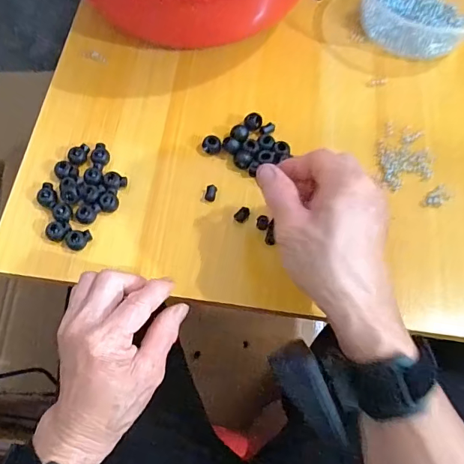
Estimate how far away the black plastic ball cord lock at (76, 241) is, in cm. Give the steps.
Endpoints: (64, 238), (92, 238)
Real span ≈ 2.4 cm
Span in the image = 92 − 64 = 28 px
Focal length ≈ 420 px
Depth = focal length × real span / span in the image = 420 × 2.4 / 28 = 36.0 cm
